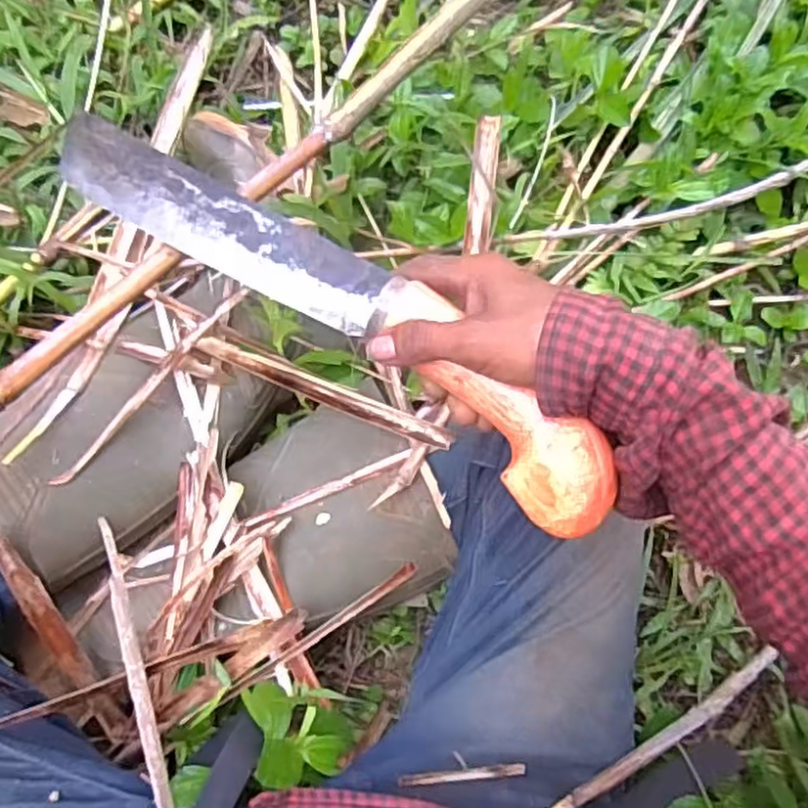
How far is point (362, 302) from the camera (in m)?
0.380
